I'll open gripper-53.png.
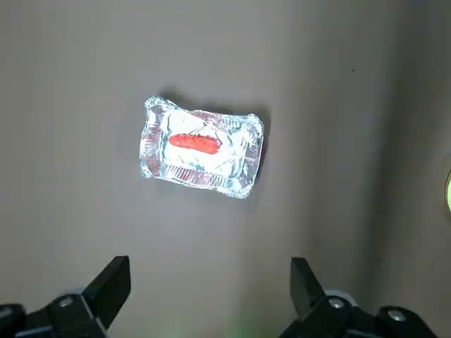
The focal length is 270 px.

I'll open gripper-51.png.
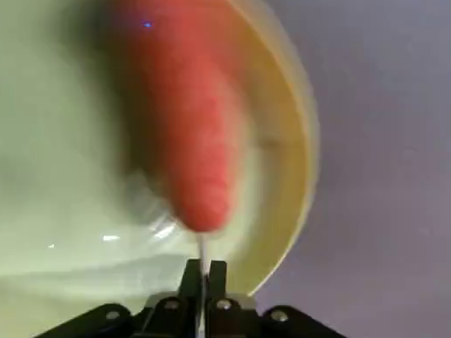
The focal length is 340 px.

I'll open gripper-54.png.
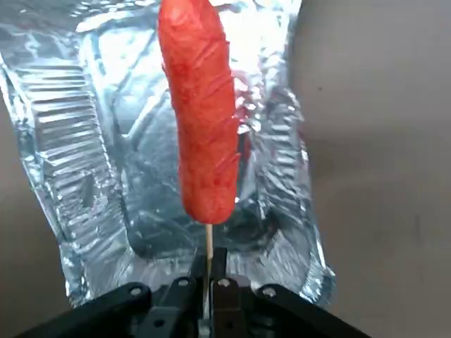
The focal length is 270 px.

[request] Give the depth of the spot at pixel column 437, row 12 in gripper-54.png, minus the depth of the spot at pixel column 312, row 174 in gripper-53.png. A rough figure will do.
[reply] -0.38 metres
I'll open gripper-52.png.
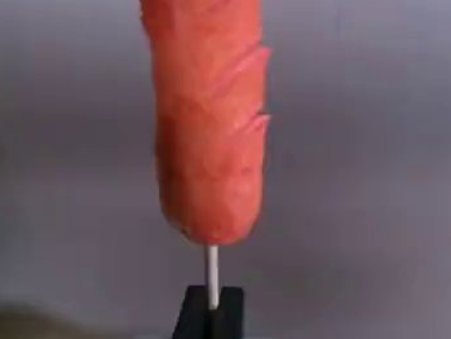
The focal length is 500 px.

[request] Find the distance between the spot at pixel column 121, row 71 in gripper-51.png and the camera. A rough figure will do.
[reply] roughly 0.14 metres
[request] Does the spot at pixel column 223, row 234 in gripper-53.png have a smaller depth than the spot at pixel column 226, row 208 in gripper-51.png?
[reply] no
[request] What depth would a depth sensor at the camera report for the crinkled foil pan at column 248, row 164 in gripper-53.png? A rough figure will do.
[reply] roughly 0.53 metres
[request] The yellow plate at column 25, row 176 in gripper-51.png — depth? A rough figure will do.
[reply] roughly 0.15 metres
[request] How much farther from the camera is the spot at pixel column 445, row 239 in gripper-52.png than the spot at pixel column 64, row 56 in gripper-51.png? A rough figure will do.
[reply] 0.19 metres
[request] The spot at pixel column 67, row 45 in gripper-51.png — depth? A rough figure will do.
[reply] roughly 0.13 metres
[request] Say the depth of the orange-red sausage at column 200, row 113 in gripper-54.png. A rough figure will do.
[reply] roughly 0.12 metres
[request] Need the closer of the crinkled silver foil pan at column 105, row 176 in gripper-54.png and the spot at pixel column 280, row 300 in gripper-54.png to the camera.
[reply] the spot at pixel column 280, row 300 in gripper-54.png
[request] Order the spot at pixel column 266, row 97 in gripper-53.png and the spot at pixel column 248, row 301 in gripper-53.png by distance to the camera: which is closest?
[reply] the spot at pixel column 266, row 97 in gripper-53.png
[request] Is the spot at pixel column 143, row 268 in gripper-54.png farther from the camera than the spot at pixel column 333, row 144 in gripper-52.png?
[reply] no
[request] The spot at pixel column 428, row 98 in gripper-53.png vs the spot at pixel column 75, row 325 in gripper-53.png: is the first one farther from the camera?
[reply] yes
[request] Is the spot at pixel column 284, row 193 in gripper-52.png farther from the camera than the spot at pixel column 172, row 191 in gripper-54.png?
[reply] yes
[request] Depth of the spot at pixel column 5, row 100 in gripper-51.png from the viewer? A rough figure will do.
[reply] roughly 0.14 metres
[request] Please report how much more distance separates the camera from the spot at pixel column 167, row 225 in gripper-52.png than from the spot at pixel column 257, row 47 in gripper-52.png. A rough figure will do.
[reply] roughly 0.20 metres
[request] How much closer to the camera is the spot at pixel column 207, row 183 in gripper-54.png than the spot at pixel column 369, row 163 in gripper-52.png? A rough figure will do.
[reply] 0.18 metres
